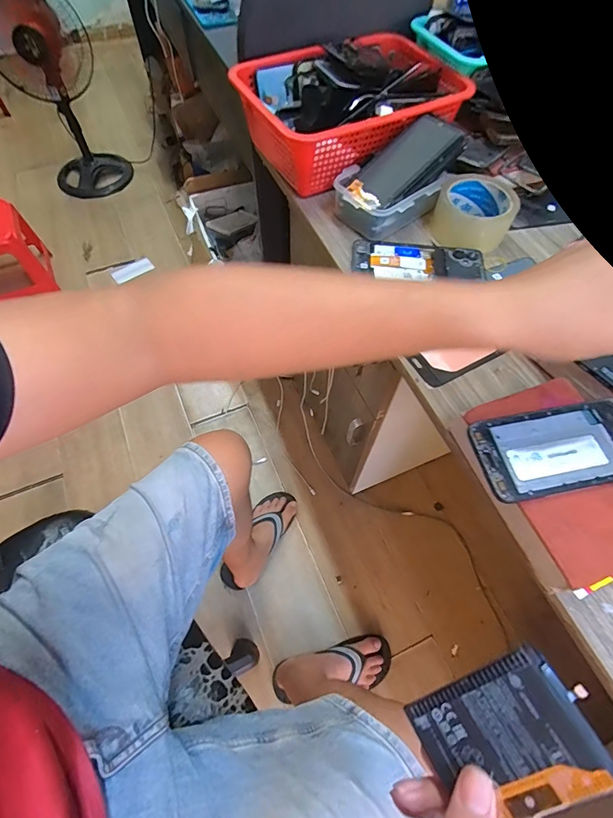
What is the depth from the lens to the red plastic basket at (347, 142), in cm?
56.4
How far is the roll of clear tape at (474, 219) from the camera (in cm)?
52.3
